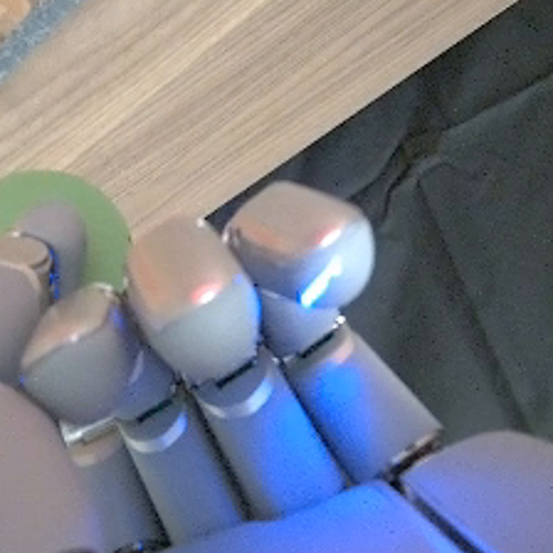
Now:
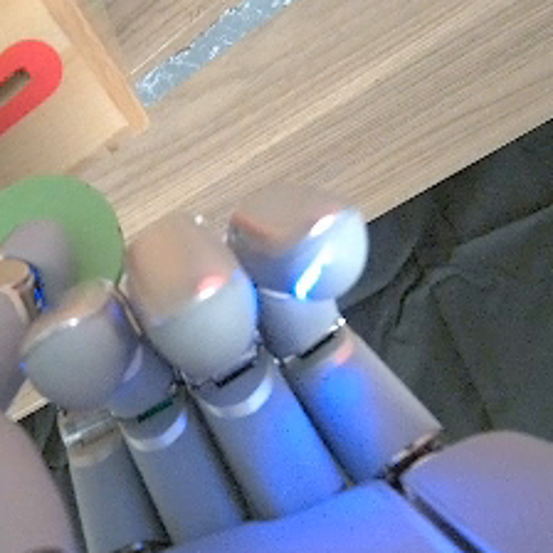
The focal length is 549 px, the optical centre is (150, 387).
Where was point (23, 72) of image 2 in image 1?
out of view
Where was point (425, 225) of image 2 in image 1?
[413, 109]
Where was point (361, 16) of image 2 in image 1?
out of view
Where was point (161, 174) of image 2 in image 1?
[110, 75]
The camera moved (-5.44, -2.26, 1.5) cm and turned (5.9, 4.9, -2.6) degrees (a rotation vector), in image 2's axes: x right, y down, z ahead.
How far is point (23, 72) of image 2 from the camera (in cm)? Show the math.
Same point in image 1: out of view, so can't triangulate
Estimated depth ≈ 15.6 cm
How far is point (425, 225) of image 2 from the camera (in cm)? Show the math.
Same point in image 1: (413, 109)
Lens distortion: small, but non-square pixels can throw off triangulation
Estimated depth ≈ 48.7 cm
